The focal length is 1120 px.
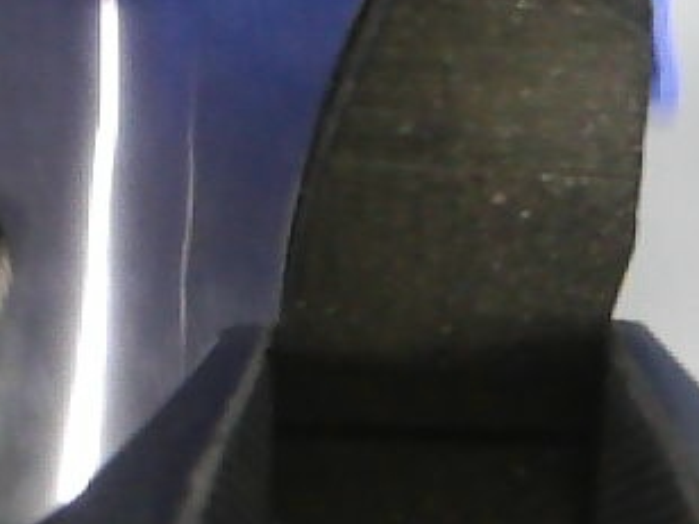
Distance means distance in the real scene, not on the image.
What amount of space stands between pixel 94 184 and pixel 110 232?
0.93 inches

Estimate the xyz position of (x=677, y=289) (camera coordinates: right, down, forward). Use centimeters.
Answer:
(38.6, 3.3, 131.3)

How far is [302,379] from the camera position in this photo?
0.120m

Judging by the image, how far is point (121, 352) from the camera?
0.403 meters

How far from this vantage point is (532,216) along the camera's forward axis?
0.379ft

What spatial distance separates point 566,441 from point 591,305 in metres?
0.015

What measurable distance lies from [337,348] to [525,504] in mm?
27

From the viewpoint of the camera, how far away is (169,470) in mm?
92

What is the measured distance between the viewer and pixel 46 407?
394 mm

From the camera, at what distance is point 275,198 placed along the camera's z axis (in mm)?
434

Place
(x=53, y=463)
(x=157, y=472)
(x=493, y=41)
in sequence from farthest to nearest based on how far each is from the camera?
(x=53, y=463), (x=493, y=41), (x=157, y=472)

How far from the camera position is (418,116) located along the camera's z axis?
0.115 metres

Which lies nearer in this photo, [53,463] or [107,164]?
[53,463]

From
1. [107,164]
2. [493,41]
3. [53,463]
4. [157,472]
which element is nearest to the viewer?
[157,472]

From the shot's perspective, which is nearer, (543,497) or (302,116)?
(543,497)

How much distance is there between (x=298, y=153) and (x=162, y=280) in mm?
74

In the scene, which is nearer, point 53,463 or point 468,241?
point 468,241

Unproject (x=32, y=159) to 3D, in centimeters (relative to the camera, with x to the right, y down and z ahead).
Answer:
(-12.4, -4.1, 44.9)

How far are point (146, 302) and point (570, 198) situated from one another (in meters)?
0.313

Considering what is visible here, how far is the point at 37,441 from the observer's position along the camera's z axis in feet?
1.273

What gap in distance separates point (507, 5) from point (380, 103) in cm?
1.7

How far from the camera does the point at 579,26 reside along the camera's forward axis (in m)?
0.113

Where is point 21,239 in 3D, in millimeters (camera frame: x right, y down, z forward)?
(-121, -9, 430)
